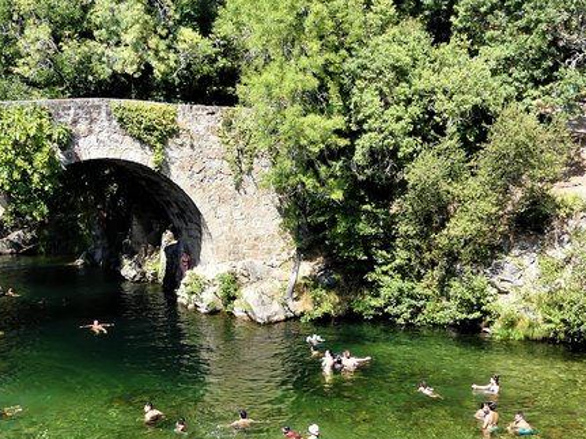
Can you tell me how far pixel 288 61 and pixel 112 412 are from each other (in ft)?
49.5

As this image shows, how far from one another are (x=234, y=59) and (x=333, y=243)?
36.3 feet

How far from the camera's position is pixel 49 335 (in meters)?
26.8

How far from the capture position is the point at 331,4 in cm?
2858

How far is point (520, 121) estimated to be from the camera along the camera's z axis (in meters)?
26.9

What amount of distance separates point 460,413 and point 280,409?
15.6 ft

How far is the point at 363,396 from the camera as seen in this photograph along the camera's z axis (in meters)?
20.6

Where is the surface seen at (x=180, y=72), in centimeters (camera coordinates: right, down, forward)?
(-524, -673, 3402)

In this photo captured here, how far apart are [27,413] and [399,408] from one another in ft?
32.9

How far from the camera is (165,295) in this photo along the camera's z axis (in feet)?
112

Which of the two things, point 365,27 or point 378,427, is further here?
point 365,27

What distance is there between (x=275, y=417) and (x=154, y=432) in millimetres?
3256

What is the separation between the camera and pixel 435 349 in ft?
81.8

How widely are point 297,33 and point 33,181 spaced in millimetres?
11158

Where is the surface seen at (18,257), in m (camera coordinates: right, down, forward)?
(-18.62, 2.55, 47.99)

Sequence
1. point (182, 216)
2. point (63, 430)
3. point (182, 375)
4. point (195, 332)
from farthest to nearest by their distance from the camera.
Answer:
point (182, 216) → point (195, 332) → point (182, 375) → point (63, 430)

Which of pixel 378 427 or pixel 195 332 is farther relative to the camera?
pixel 195 332

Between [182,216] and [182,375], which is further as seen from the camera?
[182,216]

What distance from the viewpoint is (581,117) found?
33451 millimetres

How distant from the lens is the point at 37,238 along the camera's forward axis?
50022mm

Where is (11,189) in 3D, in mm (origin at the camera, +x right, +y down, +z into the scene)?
(-10171, -1091, 25784)

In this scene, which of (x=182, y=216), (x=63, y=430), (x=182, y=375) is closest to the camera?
(x=63, y=430)

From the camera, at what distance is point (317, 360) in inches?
939
